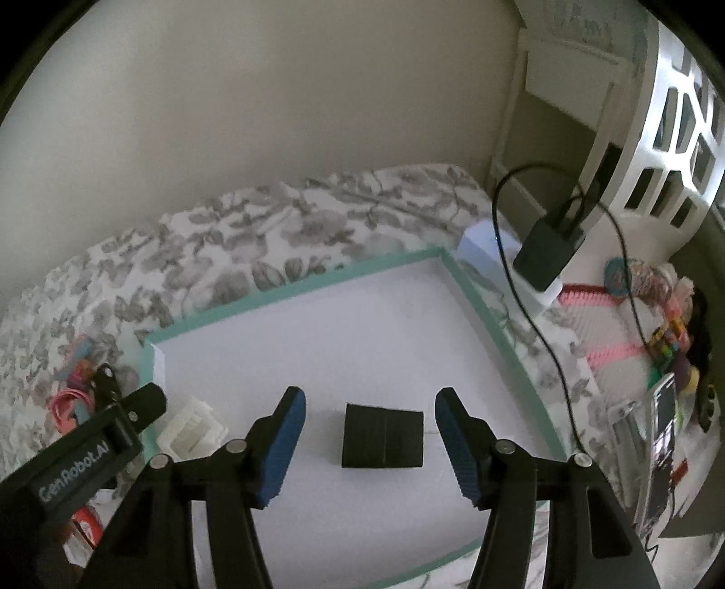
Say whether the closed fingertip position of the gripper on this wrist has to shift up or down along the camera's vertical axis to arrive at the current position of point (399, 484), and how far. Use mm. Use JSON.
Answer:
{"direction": "down", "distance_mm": 80}

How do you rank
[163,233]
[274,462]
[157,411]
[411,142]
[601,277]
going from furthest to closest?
[411,142] > [163,233] > [601,277] > [157,411] > [274,462]

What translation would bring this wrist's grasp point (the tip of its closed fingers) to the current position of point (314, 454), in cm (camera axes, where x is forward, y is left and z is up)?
(5.3, 3.9, -6.1)

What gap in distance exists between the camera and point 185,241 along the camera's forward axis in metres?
0.31

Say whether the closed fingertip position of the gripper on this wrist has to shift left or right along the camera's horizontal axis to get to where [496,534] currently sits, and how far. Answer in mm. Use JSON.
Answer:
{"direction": "right", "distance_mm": 27}

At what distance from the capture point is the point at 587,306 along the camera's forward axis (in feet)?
0.89

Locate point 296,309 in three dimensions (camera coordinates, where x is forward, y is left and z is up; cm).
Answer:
(24.3, 6.3, 0.8)

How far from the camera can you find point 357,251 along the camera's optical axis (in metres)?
0.29

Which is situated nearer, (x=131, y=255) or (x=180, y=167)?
(x=131, y=255)

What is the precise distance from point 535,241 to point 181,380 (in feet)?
1.10

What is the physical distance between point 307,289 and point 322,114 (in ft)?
0.98

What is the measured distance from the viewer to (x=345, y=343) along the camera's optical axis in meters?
0.23

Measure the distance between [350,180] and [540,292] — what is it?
29.3cm

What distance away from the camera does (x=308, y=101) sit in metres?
0.31

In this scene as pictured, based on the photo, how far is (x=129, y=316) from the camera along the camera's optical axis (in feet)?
0.80

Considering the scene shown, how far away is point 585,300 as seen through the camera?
275 mm

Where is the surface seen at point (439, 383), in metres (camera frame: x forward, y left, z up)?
(0.212, -0.057, -0.051)

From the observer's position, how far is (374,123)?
0.36 m

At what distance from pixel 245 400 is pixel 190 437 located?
5.6 centimetres

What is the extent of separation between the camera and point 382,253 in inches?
11.30

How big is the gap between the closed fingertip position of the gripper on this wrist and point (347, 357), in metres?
0.10

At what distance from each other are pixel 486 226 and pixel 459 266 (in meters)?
0.08

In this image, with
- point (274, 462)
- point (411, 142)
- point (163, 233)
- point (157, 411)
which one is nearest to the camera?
point (274, 462)

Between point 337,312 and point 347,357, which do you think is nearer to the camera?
point 347,357

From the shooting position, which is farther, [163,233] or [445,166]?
[445,166]

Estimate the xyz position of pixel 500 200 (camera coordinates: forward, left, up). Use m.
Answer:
(0.445, -0.247, 0.222)

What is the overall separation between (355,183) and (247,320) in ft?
0.82
